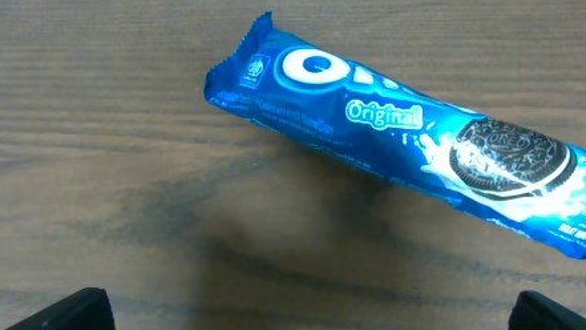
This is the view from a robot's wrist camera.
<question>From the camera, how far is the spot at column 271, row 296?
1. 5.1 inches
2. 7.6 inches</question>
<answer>2. 7.6 inches</answer>
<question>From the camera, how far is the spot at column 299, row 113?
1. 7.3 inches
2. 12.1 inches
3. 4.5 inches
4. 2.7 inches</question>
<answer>1. 7.3 inches</answer>
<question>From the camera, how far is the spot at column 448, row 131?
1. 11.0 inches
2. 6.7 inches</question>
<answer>2. 6.7 inches</answer>
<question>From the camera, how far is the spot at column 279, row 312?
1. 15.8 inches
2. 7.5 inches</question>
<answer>2. 7.5 inches</answer>
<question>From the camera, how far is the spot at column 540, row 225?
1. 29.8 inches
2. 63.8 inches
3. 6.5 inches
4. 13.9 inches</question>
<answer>3. 6.5 inches</answer>
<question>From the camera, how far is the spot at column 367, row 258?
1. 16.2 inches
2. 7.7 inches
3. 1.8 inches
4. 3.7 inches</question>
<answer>2. 7.7 inches</answer>
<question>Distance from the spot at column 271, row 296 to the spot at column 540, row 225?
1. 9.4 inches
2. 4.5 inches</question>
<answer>2. 4.5 inches</answer>
